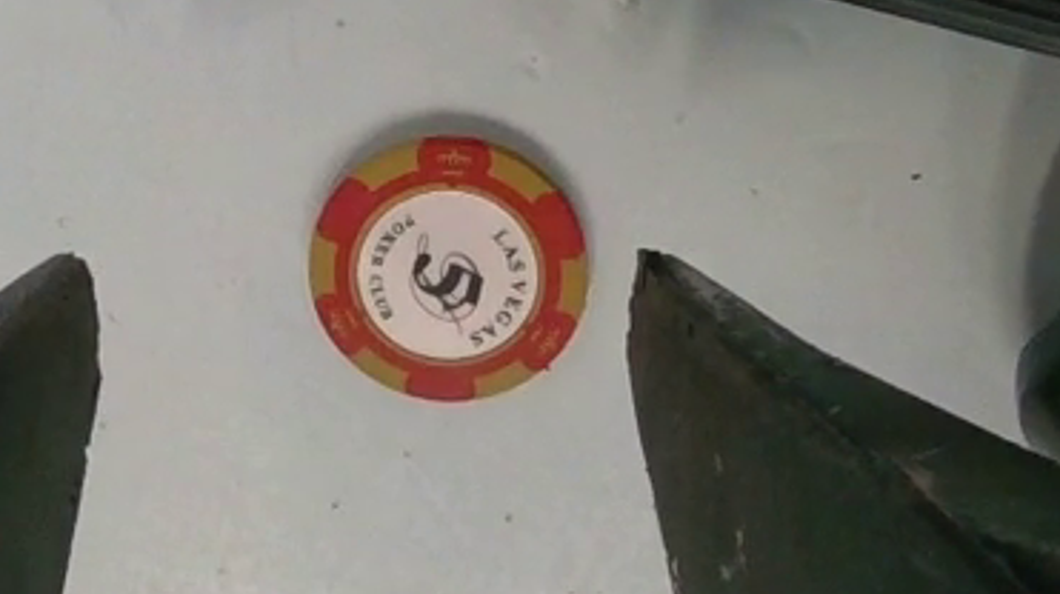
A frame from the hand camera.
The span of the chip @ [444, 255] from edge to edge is 4 cm.
